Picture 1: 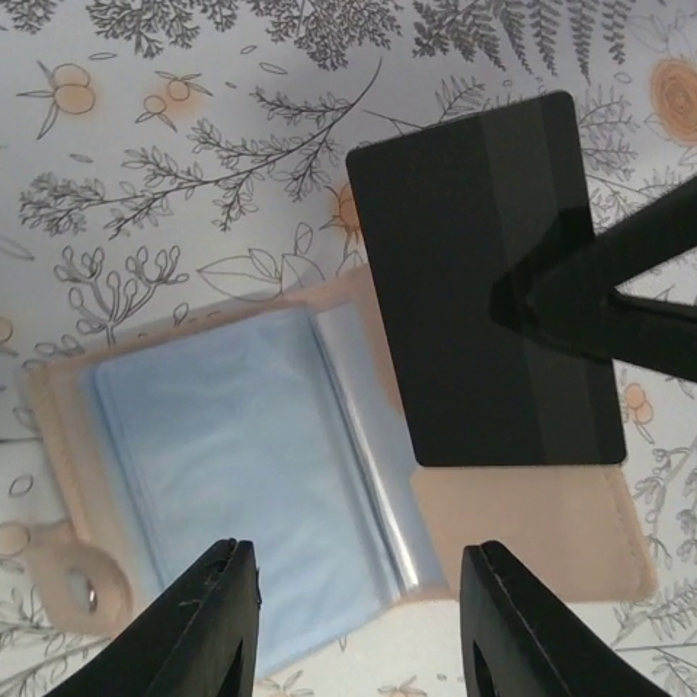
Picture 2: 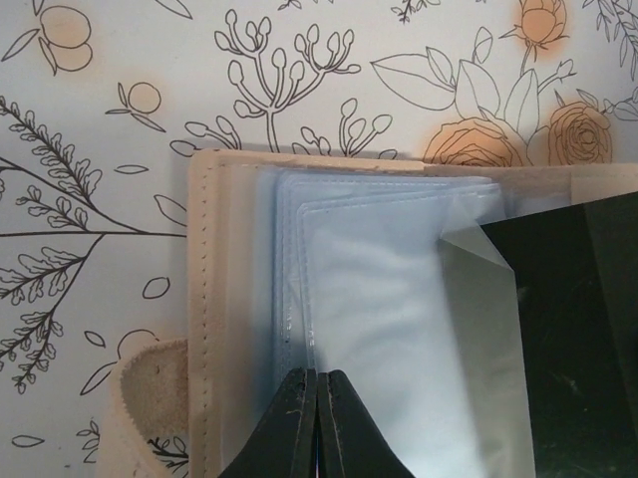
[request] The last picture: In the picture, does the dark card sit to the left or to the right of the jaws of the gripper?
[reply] right
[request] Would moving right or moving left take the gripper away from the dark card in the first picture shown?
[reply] left
